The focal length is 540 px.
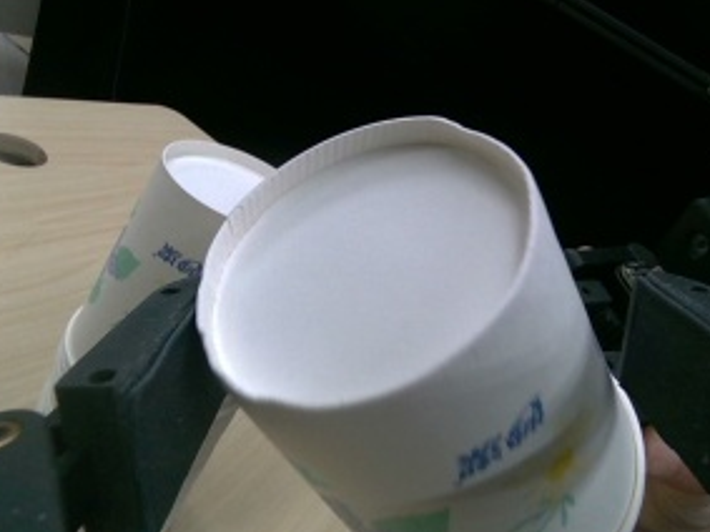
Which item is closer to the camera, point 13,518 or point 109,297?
point 13,518

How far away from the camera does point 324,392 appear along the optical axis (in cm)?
6.2

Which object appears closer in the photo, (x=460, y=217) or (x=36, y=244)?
(x=460, y=217)

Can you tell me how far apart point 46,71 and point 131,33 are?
24.4 cm

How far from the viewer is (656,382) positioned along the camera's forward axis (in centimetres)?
8.4

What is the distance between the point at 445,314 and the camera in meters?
0.062

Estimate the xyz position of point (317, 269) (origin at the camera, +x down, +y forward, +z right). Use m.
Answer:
(0.001, 0.075, -0.005)

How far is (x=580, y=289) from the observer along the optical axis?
0.605 ft

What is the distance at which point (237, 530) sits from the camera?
0.282m

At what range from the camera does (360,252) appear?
74 mm

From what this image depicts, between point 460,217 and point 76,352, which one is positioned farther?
point 76,352

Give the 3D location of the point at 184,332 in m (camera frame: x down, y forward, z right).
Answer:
(0.009, 0.077, -0.024)

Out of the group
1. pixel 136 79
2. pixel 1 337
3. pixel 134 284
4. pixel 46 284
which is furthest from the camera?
pixel 136 79

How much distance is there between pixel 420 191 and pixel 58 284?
1.122 feet

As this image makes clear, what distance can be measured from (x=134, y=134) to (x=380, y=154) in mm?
548

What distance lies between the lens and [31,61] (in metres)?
1.302

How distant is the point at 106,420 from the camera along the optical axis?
6.2 centimetres

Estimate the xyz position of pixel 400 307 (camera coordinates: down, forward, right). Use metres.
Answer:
(0.005, 0.066, 0.006)

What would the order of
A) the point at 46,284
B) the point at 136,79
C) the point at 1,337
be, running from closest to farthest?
the point at 1,337 < the point at 46,284 < the point at 136,79

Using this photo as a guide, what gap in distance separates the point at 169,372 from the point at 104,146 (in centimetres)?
51.1

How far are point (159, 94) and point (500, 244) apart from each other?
1332 millimetres

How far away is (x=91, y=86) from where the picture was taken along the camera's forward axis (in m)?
1.331

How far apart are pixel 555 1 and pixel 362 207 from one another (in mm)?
867
